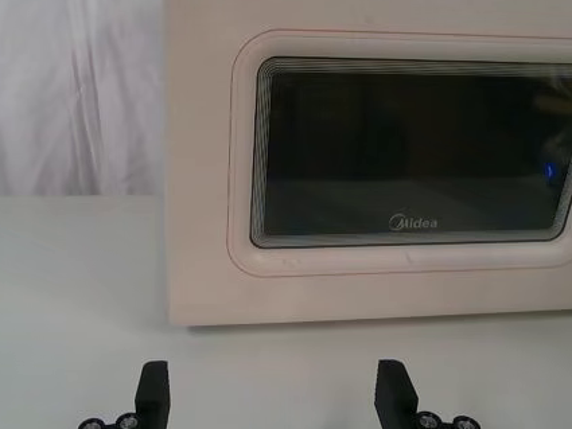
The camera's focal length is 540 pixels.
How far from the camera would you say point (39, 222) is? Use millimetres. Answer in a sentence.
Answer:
Looking through the camera, point (39, 222) is about 547 mm away.
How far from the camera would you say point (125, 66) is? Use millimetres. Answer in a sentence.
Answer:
Looking through the camera, point (125, 66) is about 628 mm away.
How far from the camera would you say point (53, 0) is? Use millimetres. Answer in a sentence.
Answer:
Looking through the camera, point (53, 0) is about 587 mm away.
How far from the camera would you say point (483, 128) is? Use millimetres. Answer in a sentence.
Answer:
Looking through the camera, point (483, 128) is about 351 mm away.
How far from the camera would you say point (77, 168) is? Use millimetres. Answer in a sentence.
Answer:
Looking through the camera, point (77, 168) is about 667 mm away.
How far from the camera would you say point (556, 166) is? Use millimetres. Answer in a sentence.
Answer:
Looking through the camera, point (556, 166) is about 376 mm away.
